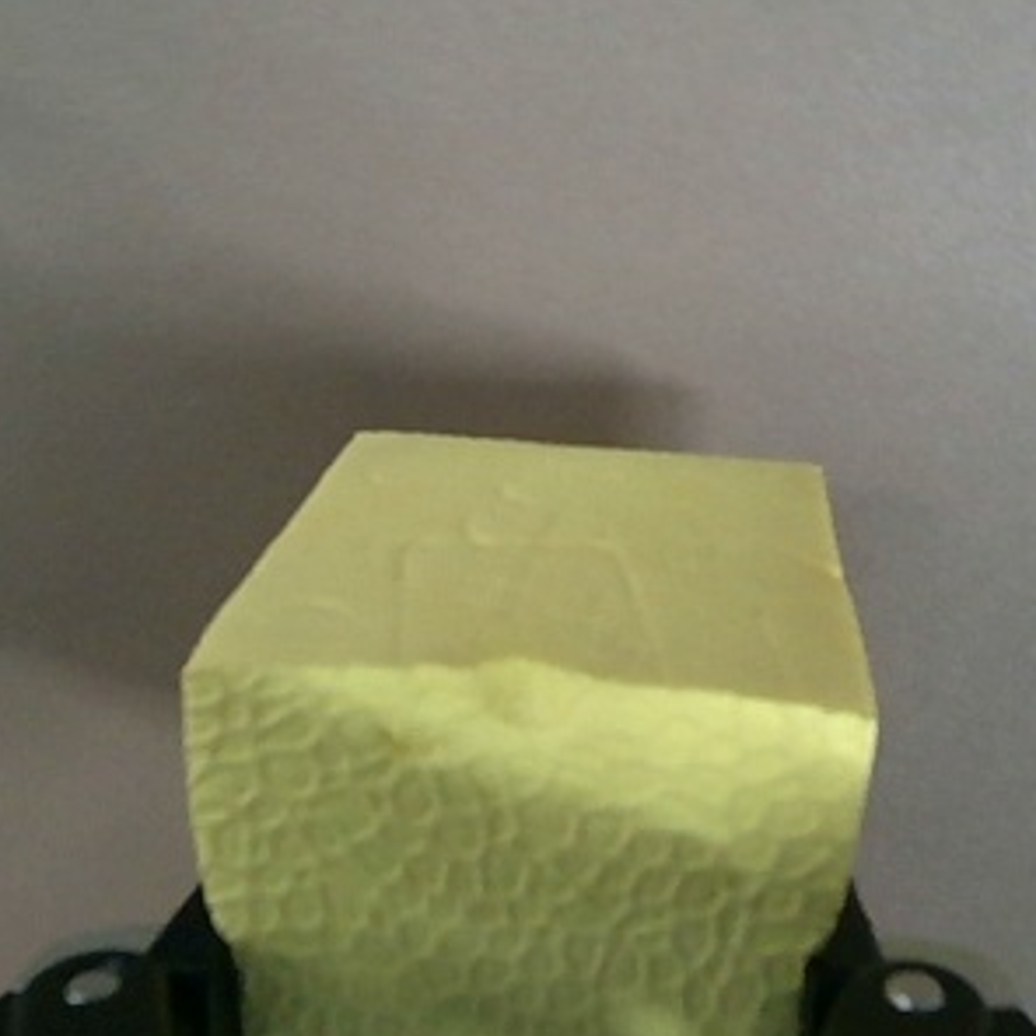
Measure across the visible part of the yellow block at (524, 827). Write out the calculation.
Actual size ≈ 5.9 cm
Opposite edges: (194, 827), (855, 827)
Size in pixels = 855 − 194 = 661 px
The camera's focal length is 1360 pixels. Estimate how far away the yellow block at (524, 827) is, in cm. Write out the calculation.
Depth = focal length × actual size ÷ size in pixels = 1360 × 5.9 ÷ 661 = 12.1 cm
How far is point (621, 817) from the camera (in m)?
0.118
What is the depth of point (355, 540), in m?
0.141
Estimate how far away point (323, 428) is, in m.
0.199
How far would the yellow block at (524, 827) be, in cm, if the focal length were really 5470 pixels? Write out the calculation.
Depth = focal length × actual size ÷ size in pixels = 5470 × 5.9 ÷ 661 = 48.8 cm
